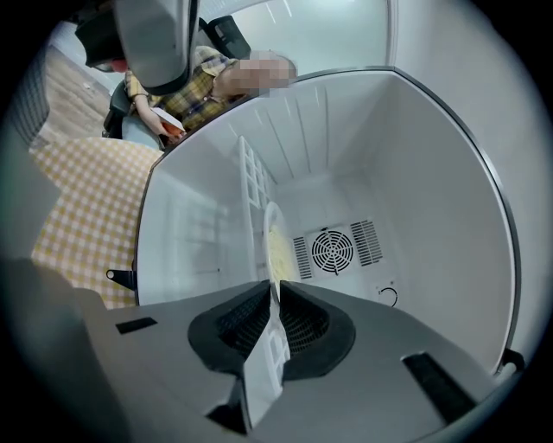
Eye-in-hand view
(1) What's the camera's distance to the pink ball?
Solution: Not in this picture.
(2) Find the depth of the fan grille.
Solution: 24.3 centimeters.
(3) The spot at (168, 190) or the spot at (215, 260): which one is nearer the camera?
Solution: The spot at (168, 190).
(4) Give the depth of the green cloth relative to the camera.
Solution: Not in the image.
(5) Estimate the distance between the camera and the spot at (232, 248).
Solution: 31.5 centimeters.
